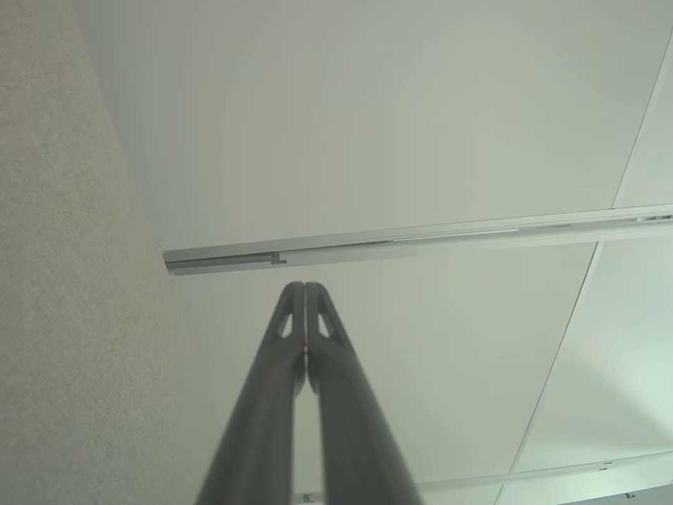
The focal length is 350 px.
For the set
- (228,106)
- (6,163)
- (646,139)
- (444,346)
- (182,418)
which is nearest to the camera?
(6,163)

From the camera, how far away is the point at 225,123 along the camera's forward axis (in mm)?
582

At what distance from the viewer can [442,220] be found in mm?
734

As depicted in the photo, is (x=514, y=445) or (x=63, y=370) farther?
(x=514, y=445)

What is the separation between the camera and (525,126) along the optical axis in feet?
2.104

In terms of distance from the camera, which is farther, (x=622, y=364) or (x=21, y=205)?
(x=622, y=364)

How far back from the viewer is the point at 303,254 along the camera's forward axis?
744mm

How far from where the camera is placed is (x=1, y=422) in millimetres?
151

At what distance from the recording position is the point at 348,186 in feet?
2.202

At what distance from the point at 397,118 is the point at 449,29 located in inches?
6.00

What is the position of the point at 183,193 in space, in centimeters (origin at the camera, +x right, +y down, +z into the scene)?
(-29.3, -11.1, 63.6)

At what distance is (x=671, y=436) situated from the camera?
124.7cm

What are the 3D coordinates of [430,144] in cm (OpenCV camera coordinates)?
(17.2, -19.9, 64.5)

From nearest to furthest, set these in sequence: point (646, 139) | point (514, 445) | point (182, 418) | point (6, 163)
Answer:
point (6, 163) → point (182, 418) → point (646, 139) → point (514, 445)

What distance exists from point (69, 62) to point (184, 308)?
2.031 feet

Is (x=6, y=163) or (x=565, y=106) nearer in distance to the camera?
(x=6, y=163)

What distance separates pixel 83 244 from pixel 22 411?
0.111 m

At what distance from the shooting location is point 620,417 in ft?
3.805

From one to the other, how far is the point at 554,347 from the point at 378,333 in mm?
495

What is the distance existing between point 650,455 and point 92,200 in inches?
73.70

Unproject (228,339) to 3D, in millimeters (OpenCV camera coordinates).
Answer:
(-264, 214, 828)

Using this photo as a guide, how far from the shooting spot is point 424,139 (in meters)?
0.640

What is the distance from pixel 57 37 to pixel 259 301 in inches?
24.65
